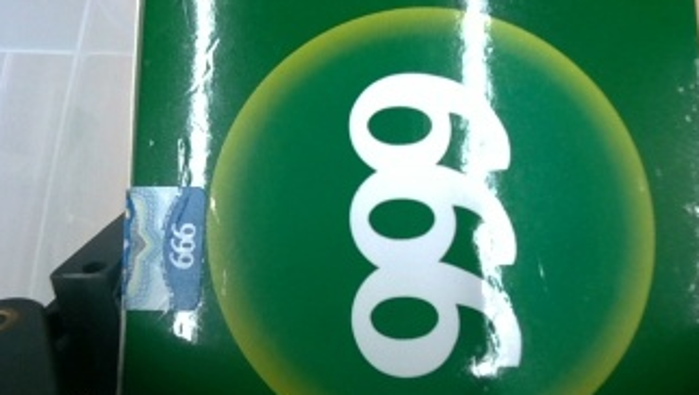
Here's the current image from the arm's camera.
the surface at (166, 57) observed depth = 7.4 centimeters
deeper of the surface at (109, 87) and the surface at (129, 357) = the surface at (109, 87)
camera depth of the surface at (44, 391) = 5.5 centimeters
the surface at (663, 174) z distance from camera = 6.7 centimeters
viewer distance to the surface at (142, 320) = 6.9 centimeters
the surface at (109, 87) distance from the surface at (129, 357) = 22.9 centimeters
